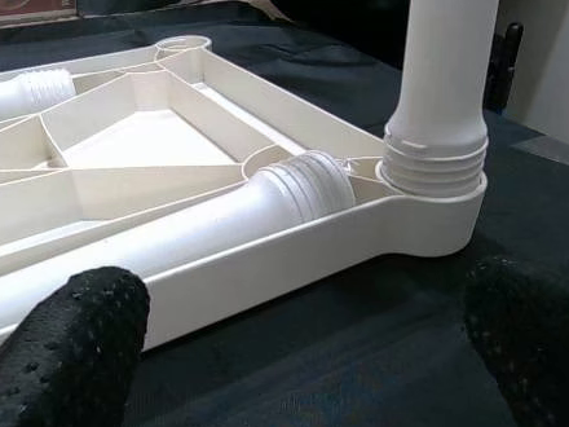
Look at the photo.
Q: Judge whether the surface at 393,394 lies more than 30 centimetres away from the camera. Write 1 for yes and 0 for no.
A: 0
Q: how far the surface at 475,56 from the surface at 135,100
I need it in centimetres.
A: 27.7
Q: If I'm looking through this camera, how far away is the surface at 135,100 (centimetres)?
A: 42.1
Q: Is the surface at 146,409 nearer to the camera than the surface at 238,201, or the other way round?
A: surface at 146,409
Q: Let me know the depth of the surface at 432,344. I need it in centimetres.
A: 21.4
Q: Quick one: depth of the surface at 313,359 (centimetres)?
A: 20.9
